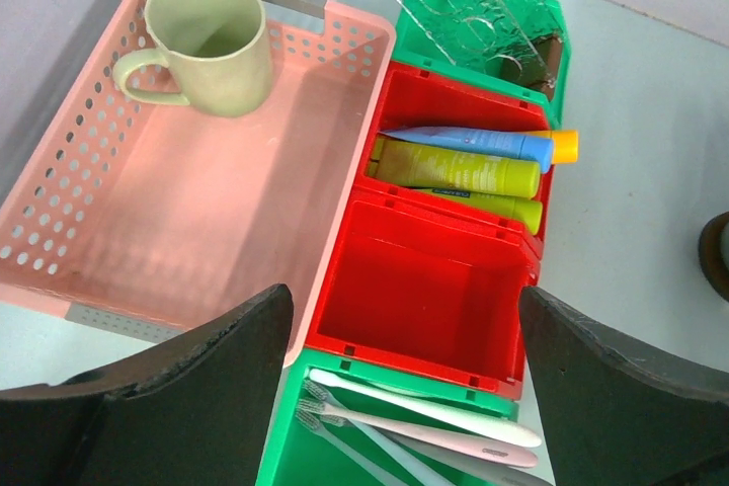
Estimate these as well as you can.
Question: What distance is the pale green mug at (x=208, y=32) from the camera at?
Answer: approximately 39.9 centimeters

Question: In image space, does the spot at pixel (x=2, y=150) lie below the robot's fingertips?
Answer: no

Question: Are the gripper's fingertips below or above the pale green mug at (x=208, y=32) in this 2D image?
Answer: below

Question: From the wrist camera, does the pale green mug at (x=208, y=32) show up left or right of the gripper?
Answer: left

